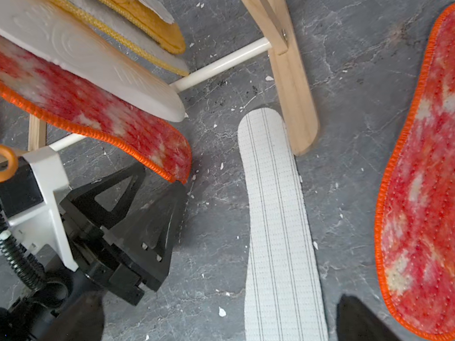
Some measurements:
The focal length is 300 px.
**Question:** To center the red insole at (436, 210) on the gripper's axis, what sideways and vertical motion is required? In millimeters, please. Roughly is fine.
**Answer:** right by 160 mm, then down by 59 mm

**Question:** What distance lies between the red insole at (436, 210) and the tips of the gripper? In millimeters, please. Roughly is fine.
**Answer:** 208 mm

